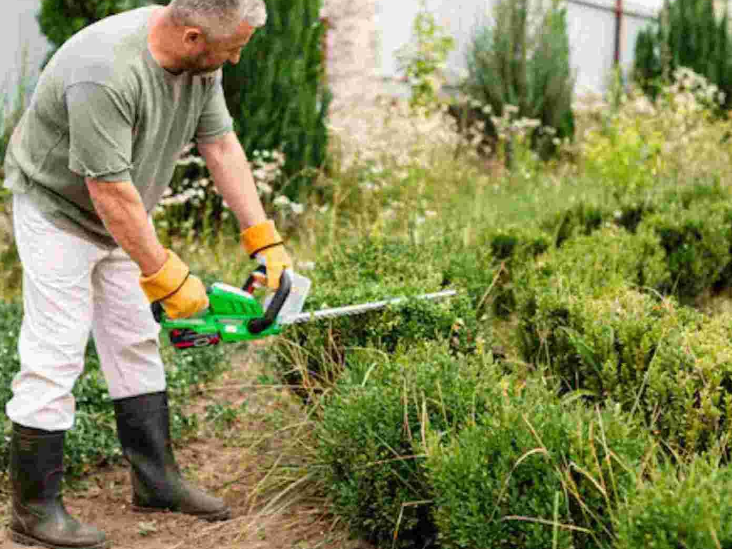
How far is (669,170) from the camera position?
25.1 ft

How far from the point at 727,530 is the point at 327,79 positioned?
8233mm

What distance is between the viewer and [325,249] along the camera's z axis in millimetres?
5887

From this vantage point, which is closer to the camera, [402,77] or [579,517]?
[579,517]

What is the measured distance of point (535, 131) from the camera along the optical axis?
1112 cm

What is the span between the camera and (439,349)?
12.0ft

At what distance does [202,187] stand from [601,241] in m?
3.34

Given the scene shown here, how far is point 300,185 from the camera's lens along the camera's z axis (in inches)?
317

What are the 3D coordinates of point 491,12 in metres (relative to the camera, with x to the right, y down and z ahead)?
(1.23, -2.57, 11.22)

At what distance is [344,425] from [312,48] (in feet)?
17.7

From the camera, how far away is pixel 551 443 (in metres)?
2.84

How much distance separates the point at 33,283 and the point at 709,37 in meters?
10.5

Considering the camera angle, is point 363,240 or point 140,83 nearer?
point 140,83

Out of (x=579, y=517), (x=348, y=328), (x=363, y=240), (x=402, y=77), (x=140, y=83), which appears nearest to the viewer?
(x=579, y=517)

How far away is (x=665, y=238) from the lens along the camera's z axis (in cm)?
570

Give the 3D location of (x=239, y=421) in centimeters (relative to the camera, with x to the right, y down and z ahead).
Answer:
(-54, 63, 484)

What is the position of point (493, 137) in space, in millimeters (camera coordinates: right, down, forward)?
(1241, -1334, 11146)

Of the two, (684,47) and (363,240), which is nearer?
(363,240)

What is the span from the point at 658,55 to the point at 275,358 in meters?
9.38

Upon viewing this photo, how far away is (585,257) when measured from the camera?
16.0 feet

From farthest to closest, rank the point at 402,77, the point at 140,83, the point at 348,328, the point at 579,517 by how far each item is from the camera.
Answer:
the point at 402,77 > the point at 348,328 > the point at 140,83 > the point at 579,517

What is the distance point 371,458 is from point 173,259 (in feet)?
2.76

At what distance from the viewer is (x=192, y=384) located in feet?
16.9
